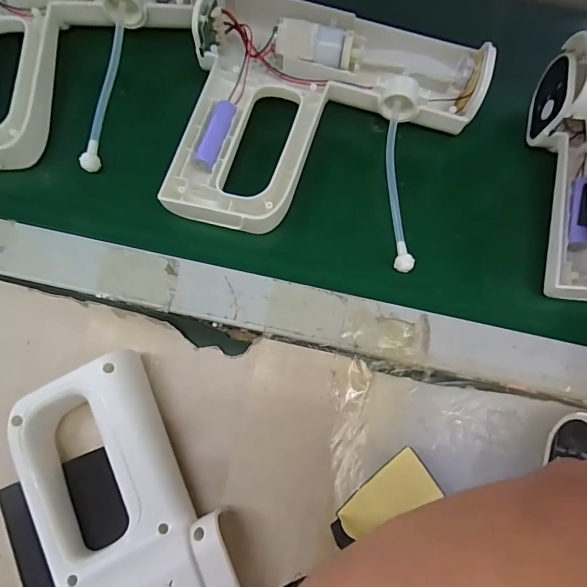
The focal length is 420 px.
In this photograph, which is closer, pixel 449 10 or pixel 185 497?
pixel 185 497

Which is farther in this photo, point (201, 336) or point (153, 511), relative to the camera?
point (201, 336)

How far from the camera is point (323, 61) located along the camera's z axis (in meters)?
0.340

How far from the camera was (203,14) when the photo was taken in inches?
12.77

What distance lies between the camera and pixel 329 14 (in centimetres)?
35.0

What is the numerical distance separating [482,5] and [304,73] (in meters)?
0.189

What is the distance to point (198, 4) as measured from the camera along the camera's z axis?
32.0cm

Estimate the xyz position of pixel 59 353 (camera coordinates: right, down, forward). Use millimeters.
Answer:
(-165, 45, 299)

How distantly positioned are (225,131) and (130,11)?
0.122 m

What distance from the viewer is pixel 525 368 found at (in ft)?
0.973

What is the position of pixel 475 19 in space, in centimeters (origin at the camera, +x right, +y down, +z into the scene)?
(16.4, -24.1, 40.8)

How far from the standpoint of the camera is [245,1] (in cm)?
35.3

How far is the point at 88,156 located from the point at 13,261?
0.094 metres

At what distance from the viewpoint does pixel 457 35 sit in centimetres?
42.0

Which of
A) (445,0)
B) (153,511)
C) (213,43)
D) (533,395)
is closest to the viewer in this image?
(153,511)

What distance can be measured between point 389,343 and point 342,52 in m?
0.219

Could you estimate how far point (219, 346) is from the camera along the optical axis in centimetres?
30.0

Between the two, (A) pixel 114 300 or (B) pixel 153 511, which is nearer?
(B) pixel 153 511

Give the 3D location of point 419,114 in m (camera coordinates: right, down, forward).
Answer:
(0.095, -0.132, 0.335)

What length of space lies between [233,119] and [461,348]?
9.24 inches

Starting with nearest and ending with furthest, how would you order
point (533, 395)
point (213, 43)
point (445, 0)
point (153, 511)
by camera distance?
point (153, 511) → point (533, 395) → point (213, 43) → point (445, 0)

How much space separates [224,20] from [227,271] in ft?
0.619

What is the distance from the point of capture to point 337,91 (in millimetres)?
337
